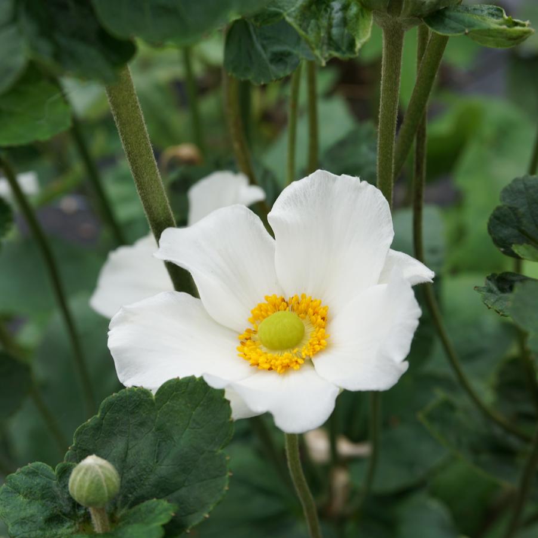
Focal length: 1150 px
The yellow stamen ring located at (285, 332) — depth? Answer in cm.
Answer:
24.2 centimeters
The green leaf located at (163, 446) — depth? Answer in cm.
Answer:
22.9 centimeters
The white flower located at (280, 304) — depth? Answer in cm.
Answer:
25.2 centimeters
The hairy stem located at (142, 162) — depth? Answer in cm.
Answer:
22.9 centimeters
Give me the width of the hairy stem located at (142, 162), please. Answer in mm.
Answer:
5 millimeters
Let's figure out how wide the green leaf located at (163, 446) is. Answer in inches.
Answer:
1.1 inches
